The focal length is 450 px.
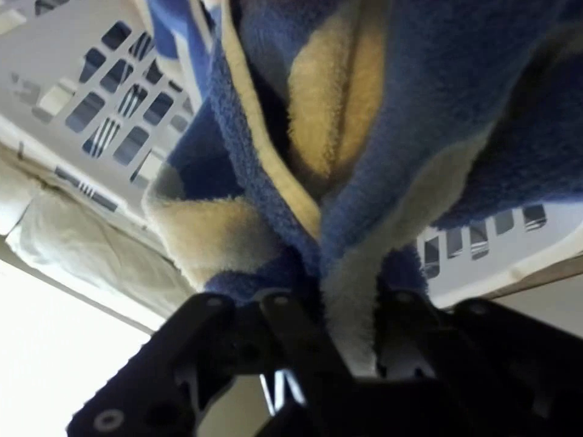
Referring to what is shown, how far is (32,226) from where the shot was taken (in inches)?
44.01

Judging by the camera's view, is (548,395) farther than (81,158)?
No

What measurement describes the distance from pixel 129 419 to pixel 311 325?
4.7 centimetres

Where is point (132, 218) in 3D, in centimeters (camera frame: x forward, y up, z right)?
(107.1, -0.1, -39.4)

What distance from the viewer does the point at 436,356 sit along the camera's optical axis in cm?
9.7

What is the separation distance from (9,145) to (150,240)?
0.393 metres

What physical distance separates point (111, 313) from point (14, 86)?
45.58 inches

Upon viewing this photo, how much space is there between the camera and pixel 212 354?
10.2 cm

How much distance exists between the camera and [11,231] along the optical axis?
1.220 metres

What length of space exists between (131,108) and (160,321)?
0.800m

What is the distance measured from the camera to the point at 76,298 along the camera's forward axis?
1451 mm

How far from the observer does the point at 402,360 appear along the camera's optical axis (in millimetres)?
115

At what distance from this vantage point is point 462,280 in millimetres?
509

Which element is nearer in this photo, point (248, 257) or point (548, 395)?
point (548, 395)

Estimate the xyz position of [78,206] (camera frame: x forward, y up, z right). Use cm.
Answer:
(108.2, 3.1, -53.5)

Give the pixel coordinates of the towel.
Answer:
(424,79)

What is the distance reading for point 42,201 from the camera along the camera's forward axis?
3.505 ft

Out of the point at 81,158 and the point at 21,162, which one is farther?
the point at 21,162
